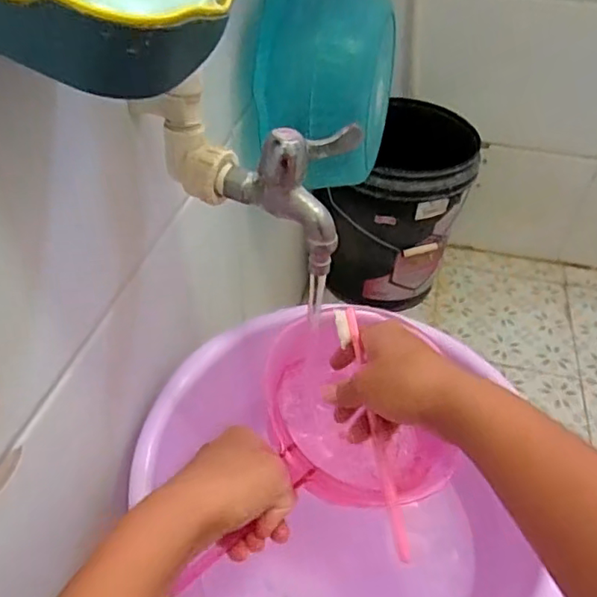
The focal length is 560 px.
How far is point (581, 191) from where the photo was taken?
1301mm

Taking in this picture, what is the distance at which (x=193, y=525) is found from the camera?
0.969 ft

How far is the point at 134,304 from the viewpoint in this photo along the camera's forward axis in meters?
0.439

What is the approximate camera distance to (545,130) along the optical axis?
1.232m

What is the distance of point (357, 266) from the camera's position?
119.3cm

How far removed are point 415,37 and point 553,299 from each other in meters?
0.679

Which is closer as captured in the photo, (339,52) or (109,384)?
(109,384)

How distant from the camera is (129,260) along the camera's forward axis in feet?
1.377

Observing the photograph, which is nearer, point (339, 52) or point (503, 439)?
point (503, 439)

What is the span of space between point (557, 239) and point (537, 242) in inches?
1.81

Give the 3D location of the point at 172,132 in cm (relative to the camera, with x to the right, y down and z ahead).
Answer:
(-8.7, -11.4, 38.4)

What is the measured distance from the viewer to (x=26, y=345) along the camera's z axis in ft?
1.030

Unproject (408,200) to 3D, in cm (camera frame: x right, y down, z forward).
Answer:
(20.5, -18.3, 104.1)

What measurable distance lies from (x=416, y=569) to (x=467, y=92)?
1.012m

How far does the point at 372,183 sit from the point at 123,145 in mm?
704

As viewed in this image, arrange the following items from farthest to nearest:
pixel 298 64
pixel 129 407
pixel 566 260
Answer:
pixel 566 260, pixel 298 64, pixel 129 407

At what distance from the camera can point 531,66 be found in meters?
1.168

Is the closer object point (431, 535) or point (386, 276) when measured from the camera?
point (431, 535)

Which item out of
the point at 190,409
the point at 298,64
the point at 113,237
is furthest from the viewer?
the point at 298,64

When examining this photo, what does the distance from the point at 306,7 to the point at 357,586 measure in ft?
1.904

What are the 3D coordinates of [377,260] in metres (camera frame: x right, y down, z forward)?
(0.164, -0.080, 1.165)

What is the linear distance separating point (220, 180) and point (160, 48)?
19.0 centimetres

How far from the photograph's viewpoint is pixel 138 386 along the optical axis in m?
0.470
